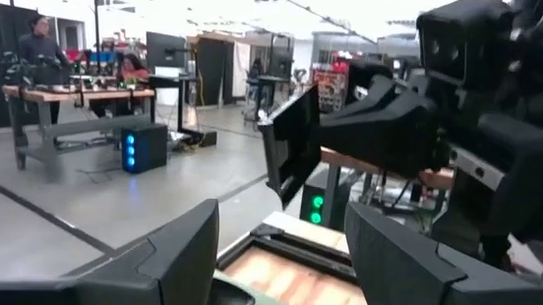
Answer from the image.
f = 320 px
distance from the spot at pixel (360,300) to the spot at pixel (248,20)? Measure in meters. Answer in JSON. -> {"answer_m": 5.65}
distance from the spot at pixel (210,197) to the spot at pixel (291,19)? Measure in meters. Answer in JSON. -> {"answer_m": 3.74}
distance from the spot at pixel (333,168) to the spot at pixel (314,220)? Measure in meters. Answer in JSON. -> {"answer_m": 0.53}
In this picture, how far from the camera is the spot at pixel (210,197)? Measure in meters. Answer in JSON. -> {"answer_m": 3.07}
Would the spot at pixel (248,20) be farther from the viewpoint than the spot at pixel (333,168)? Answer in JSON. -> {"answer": true}
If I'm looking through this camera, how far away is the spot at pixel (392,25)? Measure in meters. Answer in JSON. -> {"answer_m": 5.19}
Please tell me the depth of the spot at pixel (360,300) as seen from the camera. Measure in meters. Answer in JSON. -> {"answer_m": 0.58}
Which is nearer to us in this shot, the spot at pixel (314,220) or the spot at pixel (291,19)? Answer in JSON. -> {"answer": "spot at pixel (314,220)"}
